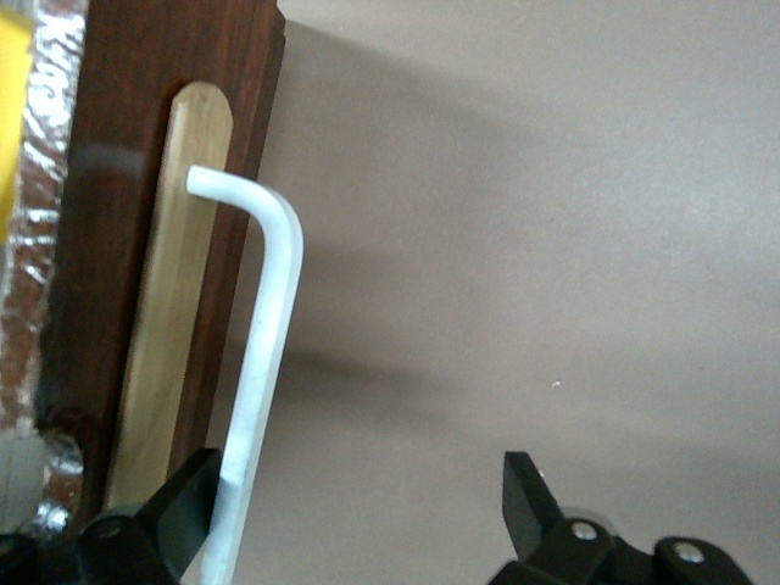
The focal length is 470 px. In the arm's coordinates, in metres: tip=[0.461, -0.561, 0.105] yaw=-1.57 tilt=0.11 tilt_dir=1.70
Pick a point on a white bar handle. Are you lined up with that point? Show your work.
White bar handle: pixel (266, 206)
Going straight down, the gripper lands at: (398, 383)
Offset right in the image ≈ -0.019 m
Offset up in the image ≈ 0.090 m
Image right, in the arm's axes = (cos(yaw), sin(yaw)) = (cos(-1.57), sin(-1.57)) = (0.001, -1.000)
Image up, in the arm's axes = (-sin(yaw), cos(yaw)) = (1.000, 0.001)
Move = offset right · image right + offset up · image up = -0.019 · (0.001, -1.000) + 0.090 · (1.000, 0.001) = (0.090, 0.019) m
New position = tip + move = (0.461, -0.561) + (0.090, 0.019) = (0.551, -0.542) m
Length of the move = √(0.090² + 0.019²) = 0.092 m
Lined up (within 0.02 m)? 0.092 ≥ 0.02, so no
